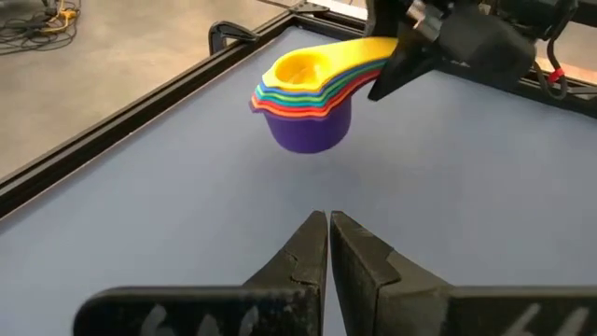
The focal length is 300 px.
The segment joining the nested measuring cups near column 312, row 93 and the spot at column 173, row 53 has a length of 225.9 centimetres.
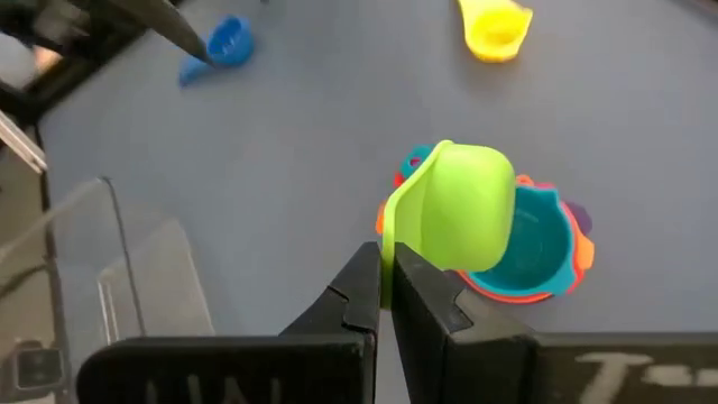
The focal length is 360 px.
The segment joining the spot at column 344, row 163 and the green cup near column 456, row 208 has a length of 24.2 centimetres.
